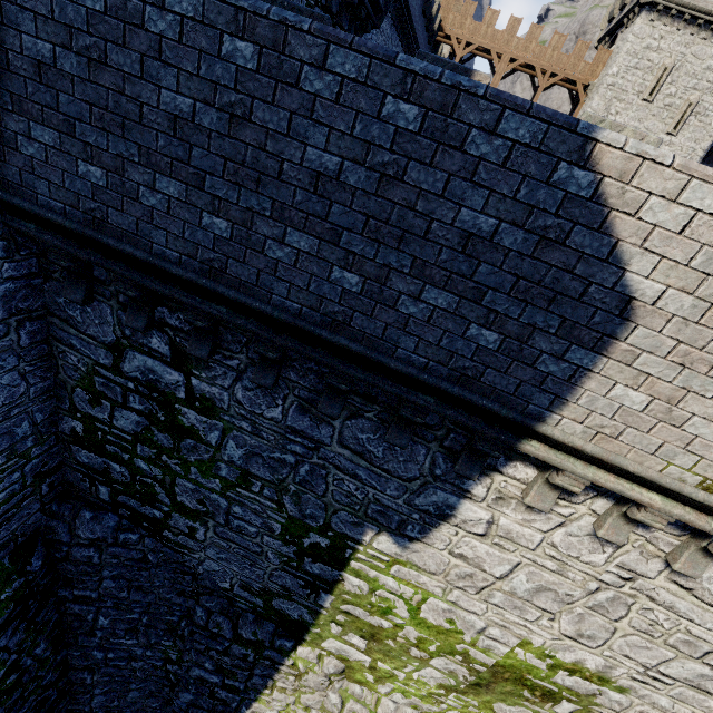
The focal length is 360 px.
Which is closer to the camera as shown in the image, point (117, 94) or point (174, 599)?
point (117, 94)

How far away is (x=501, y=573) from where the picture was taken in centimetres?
557

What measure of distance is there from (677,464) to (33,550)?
10781 millimetres

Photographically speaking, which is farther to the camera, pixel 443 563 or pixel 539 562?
pixel 443 563

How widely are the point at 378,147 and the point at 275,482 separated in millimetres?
5099

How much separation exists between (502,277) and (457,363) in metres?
0.97

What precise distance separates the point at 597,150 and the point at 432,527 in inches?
201

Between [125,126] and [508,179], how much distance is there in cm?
372

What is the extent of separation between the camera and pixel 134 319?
5.00 meters

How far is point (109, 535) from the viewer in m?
7.47

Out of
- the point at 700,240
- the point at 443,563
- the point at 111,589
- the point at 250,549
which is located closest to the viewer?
the point at 700,240

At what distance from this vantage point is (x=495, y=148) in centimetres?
291

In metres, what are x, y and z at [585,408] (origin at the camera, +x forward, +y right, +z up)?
(3.63, 2.33, -0.53)

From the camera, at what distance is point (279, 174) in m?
3.40

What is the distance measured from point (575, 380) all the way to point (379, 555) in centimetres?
444

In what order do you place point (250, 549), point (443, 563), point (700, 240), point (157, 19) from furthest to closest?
point (250, 549) → point (443, 563) → point (157, 19) → point (700, 240)

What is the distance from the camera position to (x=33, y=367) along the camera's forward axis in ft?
18.9

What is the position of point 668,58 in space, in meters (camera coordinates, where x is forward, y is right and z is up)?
(27.14, 23.79, 22.69)

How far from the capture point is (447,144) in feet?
9.77

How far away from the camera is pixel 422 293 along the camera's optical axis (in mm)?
3547

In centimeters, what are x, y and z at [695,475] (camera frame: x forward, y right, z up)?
(365, 347, -121)

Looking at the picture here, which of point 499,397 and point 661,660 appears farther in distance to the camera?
point 661,660

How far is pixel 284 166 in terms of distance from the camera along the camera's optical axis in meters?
3.36
